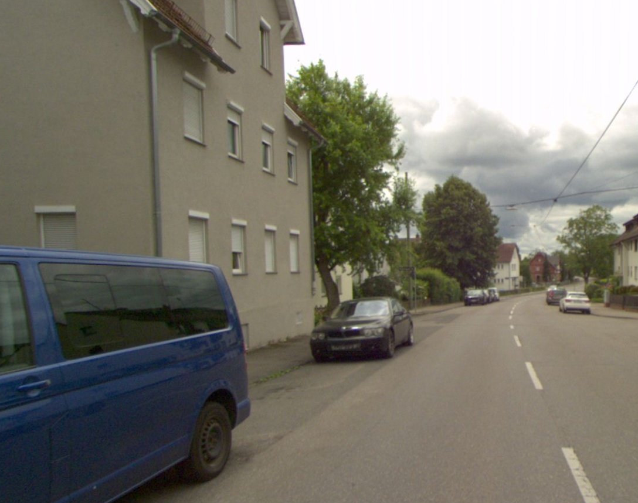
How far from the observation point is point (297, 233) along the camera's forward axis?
61.7 ft

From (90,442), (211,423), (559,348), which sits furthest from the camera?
(559,348)

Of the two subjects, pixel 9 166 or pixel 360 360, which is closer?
pixel 9 166

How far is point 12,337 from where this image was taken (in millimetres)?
3490

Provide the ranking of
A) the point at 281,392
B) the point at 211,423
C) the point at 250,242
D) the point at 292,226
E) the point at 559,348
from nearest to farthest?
the point at 211,423 < the point at 281,392 < the point at 559,348 < the point at 250,242 < the point at 292,226

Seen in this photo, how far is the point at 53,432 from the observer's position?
3500mm

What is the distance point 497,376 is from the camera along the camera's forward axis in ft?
31.3

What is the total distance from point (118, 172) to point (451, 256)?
180 feet

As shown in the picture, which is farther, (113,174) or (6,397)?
(113,174)

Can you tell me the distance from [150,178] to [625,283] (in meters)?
53.0

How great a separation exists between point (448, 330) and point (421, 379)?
453 inches

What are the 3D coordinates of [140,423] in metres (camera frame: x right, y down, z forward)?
(-1.14, 1.20, 4.16)

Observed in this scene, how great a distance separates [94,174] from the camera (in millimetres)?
12042

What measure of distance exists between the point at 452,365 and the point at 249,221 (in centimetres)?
712

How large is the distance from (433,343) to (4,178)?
35.0 ft

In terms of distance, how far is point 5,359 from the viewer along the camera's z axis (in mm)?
3447

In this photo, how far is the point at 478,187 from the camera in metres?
66.0

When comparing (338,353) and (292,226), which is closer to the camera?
(338,353)

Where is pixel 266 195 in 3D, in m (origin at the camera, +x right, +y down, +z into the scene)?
(-1.23, -1.58, 16.84)

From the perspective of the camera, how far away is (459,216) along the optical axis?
64.7 m

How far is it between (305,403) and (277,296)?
336 inches

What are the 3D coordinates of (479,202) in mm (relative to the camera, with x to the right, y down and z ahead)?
(19839, -6217, 63965)

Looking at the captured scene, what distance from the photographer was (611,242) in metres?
66.5
